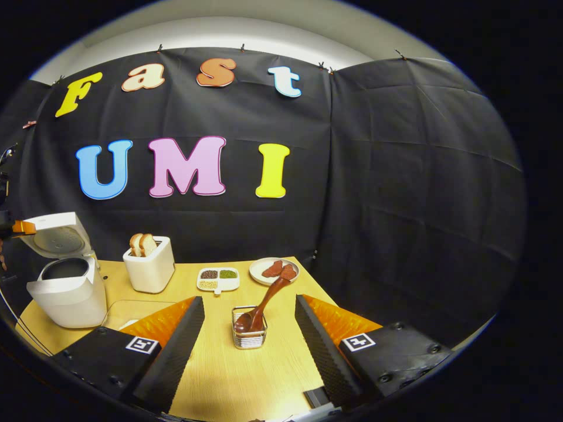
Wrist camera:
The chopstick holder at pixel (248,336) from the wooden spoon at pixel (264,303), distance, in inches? 3.9 inches
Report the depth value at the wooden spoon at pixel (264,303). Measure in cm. 39.4 centimeters
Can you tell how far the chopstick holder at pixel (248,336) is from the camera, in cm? 32.0 centimeters
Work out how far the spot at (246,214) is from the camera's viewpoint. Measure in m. 0.928 meters
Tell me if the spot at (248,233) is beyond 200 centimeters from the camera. no
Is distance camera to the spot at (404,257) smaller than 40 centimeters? no
